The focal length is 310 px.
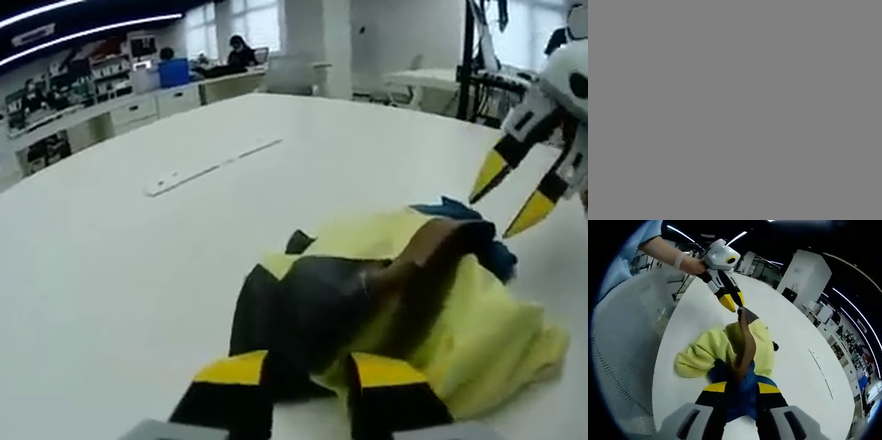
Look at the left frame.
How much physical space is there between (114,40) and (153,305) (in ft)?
22.527

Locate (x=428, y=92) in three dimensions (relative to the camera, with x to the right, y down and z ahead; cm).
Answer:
(109.7, -106.4, 220.1)

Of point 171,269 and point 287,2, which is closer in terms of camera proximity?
point 171,269

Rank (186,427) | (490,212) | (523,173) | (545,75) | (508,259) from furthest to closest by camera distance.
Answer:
(523,173) → (490,212) → (508,259) → (545,75) → (186,427)

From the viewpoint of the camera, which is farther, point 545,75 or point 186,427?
point 545,75

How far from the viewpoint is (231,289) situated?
262 mm

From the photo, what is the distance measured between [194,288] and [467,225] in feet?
0.764

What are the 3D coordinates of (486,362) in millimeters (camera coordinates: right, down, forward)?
(108, 80, 134)

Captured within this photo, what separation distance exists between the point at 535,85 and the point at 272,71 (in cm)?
304.9

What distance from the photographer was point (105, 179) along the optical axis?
533 millimetres

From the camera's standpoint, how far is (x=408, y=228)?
0.189 metres

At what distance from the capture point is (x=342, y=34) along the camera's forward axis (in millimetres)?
3884

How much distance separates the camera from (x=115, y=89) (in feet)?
14.794

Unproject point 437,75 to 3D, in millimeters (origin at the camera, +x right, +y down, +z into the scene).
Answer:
(1153, -1184, 2107)

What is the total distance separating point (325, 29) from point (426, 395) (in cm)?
447.7

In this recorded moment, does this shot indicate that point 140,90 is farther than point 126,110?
Yes

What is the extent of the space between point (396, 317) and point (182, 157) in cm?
52.9

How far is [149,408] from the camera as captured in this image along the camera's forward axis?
0.163m

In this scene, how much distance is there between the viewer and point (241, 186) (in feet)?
1.434

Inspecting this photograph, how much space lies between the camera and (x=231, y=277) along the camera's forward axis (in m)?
0.275

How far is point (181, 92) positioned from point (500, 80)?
2280 millimetres

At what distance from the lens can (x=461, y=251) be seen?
0.184 m

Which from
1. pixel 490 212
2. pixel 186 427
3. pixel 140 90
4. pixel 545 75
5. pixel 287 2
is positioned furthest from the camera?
pixel 287 2
